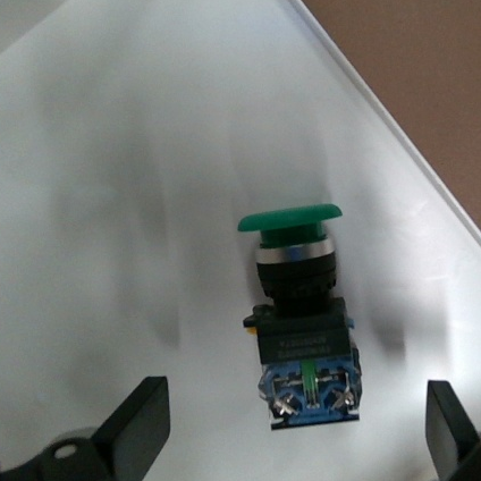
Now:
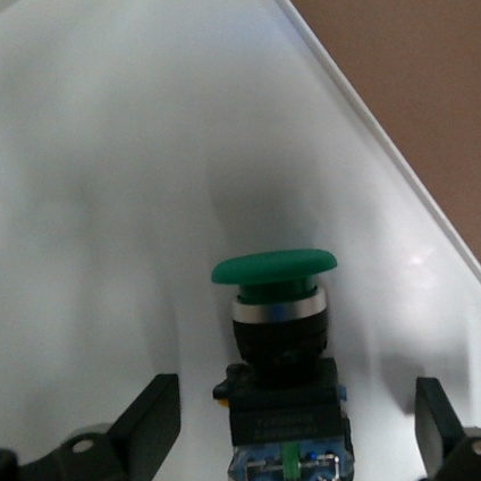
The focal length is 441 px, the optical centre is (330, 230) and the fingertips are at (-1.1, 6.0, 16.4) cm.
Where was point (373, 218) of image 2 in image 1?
[374, 178]
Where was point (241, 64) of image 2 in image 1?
[256, 54]
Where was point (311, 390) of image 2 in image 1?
[323, 317]
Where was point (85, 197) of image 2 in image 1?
[120, 177]
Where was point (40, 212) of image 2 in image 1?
[81, 192]
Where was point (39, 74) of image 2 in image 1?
[75, 73]
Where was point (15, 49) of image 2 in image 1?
[55, 51]
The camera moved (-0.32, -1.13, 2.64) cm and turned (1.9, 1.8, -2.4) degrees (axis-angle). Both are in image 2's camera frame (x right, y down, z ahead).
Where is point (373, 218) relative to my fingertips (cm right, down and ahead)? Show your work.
In image 1: (374, 178)
Lens distortion: small
Without the rotation = (374, 178) rotated by (-1.9, -1.8, 2.4) degrees = (362, 194)
Shift in y = 194 − 218 = -24 px
Pixels from centre = 194 − 230 = -36 px
Depth = (focal length × move down − pixels from centre × move ahead) ÷ shift = (441 × (-1.13) − (-36) × 2.64) ÷ (-24) = (-498.33 − (-95.04)) ÷ (-24) = -403.29 ÷ (-24) = 16.8 cm
Right of the camera = (x − centre x) × depth ÷ focal length = (373 − 330) × 16.8 ÷ 441 = 1.6 cm
Down from the camera = (y − centre y) × depth ÷ focal length = (218 − 230) × 16.8 ÷ 441 = -0.5 cm
Offset = (right, down, depth) − fingertips = (1.6, -0.5, 16.8) − (-1.1, 6.0, 16.4) = (2.7, -6.5, 0.4) cm
Would closing now pinch that exact spot? no
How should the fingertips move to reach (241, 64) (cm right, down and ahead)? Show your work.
In image 1: (256, 54)
Lens distortion: small
Without the rotation = (256, 54) rotated by (-1.9, -1.8, 2.4) degrees = (250, 67)
Shift in x = 250 − 241 = 9 px, too small to triangulate
Depth by eye ≈ 15.9 cm
Right of the camera = (x − centre x) × depth ÷ focal length = (241 − 330) × 15.9 ÷ 441 = -3.2 cm
Down from the camera = (y − centre y) × depth ÷ focal length = (64 − 230) × 15.9 ÷ 441 = -6.0 cm
Offset = (right, down, depth) − fingertips = (-3.2, -6.0, 15.9) − (-1.1, 6.0, 16.4) = (-2.1, -12.0, -0.5) cm
Would closing now pinch that exact spot? no
